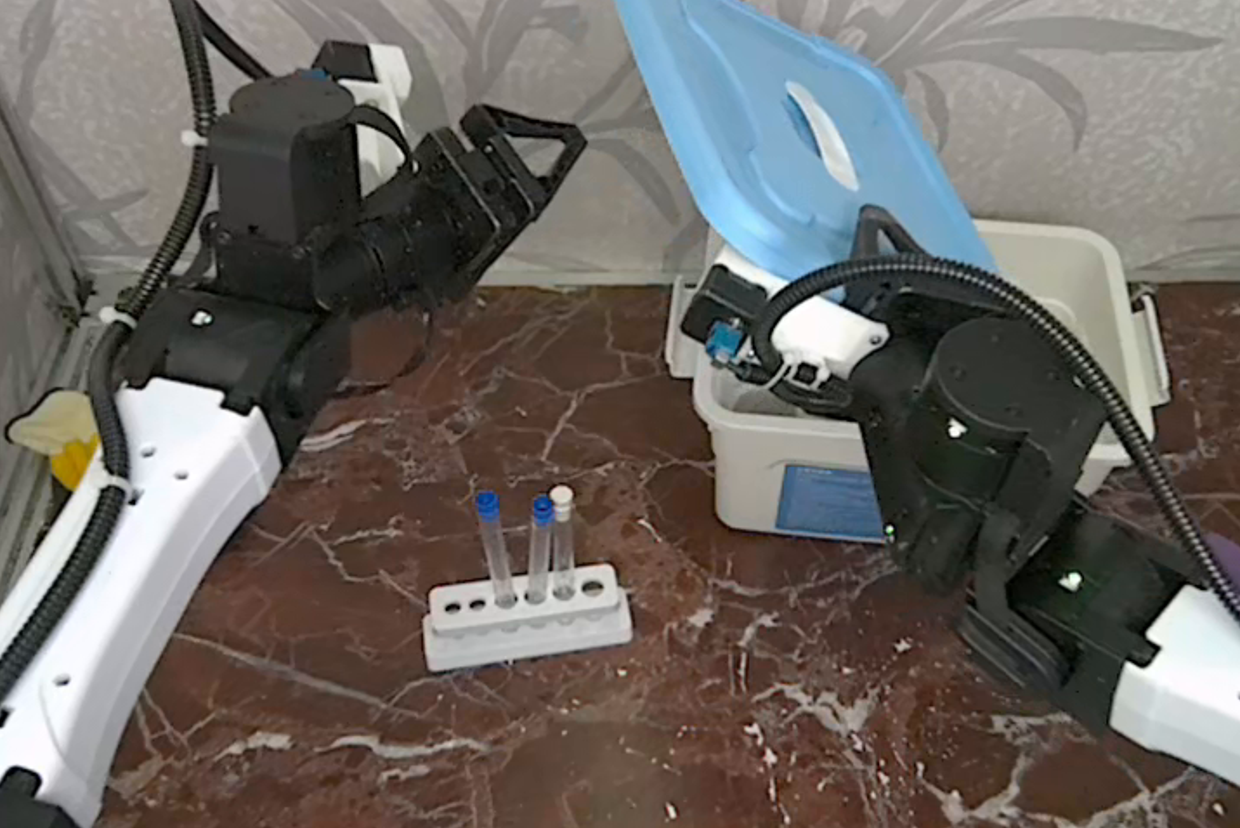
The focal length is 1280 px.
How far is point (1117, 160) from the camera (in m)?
1.199
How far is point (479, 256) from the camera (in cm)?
68.1
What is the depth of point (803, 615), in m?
1.014
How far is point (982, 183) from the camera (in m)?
1.223
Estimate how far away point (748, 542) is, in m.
1.047
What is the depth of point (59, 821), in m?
0.427
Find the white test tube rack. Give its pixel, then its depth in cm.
(470, 622), 96.6 cm
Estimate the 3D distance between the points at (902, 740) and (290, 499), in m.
0.538
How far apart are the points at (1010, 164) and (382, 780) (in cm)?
77.7
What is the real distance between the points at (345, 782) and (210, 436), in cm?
47.7
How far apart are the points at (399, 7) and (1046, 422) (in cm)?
74.1
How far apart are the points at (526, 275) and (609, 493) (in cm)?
29.2
